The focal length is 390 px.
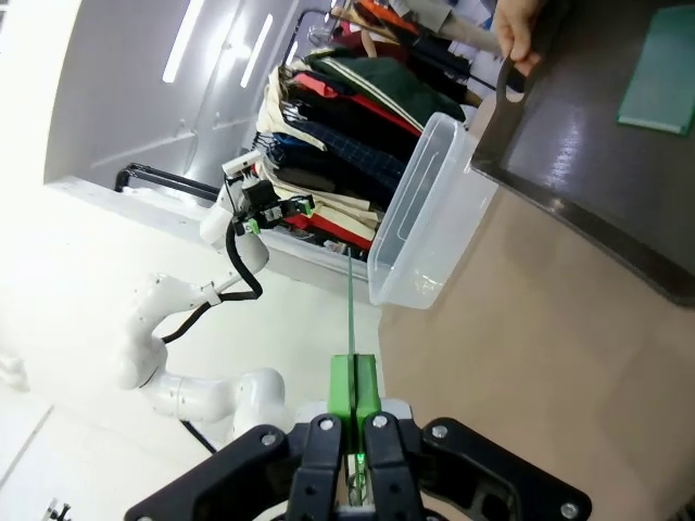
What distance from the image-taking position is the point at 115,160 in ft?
8.190

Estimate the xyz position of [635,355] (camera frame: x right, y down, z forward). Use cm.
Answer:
(22.1, 6.6, 24.0)

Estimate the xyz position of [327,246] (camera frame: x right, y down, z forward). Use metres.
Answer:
(-0.130, -0.139, 2.420)

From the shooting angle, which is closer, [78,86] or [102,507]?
[78,86]

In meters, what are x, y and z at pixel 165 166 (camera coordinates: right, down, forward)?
(-1.804, -1.014, 3.500)

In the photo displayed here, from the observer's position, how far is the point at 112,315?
79.80 inches

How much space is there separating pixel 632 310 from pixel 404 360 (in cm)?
48.3

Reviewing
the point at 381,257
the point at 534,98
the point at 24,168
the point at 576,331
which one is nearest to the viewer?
the point at 576,331

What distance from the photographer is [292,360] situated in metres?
2.110

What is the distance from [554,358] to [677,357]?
0.463 feet

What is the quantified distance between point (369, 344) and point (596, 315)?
5.948ft

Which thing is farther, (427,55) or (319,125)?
(427,55)

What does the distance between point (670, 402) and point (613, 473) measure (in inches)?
2.71

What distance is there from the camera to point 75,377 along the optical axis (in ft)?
7.471

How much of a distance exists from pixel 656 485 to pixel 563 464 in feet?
0.333

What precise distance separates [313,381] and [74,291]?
5.089ft

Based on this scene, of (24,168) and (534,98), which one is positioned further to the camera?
(24,168)

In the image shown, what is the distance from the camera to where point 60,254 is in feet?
6.132

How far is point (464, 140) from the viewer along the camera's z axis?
513mm

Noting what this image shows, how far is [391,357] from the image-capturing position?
776 mm

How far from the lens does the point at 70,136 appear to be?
5.873 ft

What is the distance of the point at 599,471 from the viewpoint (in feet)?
0.744

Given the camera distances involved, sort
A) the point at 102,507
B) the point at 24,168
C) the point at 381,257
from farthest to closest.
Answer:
the point at 102,507
the point at 24,168
the point at 381,257
